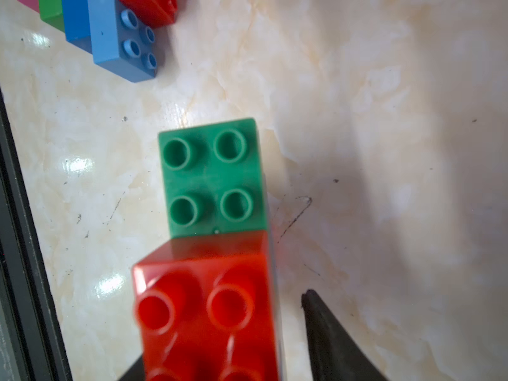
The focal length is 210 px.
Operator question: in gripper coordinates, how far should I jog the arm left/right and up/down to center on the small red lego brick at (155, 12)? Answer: left by 2.5 inches, up by 4.7 inches
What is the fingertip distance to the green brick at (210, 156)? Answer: about 2.6 inches
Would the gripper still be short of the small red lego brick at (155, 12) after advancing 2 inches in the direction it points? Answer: yes
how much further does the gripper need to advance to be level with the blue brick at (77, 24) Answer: about 3.7 inches
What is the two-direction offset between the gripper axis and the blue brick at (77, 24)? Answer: left by 4.2 inches, up by 4.4 inches
